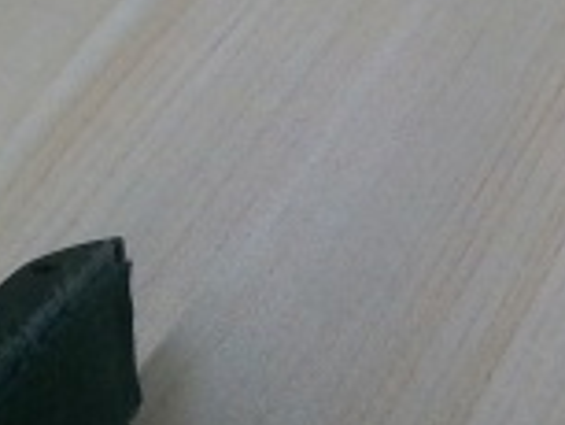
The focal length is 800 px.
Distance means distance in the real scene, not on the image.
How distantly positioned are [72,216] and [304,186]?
34 millimetres

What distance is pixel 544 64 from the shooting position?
0.412 ft

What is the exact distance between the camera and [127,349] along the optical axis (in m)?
0.089

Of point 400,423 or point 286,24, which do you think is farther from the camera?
point 286,24

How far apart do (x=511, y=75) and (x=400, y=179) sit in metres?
0.026

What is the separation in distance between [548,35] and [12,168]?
0.284 ft

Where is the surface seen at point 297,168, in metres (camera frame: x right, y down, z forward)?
(0.002, -0.007, 0.120)

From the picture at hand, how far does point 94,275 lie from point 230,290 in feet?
0.104

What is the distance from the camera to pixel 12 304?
0.076m

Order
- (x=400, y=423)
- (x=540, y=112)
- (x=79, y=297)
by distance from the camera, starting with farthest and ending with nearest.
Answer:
1. (x=540, y=112)
2. (x=400, y=423)
3. (x=79, y=297)

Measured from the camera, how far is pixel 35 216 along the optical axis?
121 mm

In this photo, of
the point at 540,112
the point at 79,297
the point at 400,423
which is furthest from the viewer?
the point at 540,112

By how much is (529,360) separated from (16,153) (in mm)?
81

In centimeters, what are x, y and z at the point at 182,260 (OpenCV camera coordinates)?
(-1.4, 0.7, 11.5)

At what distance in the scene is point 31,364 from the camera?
70mm

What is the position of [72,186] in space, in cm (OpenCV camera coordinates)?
(-3.1, -0.4, 12.3)

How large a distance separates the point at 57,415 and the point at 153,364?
34mm

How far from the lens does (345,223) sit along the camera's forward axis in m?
0.115

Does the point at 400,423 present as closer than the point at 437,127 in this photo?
Yes

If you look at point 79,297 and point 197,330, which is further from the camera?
point 197,330

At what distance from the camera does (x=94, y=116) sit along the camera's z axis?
0.423 feet

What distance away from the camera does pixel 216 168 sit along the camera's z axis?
122 millimetres

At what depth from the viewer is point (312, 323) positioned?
10.8 centimetres
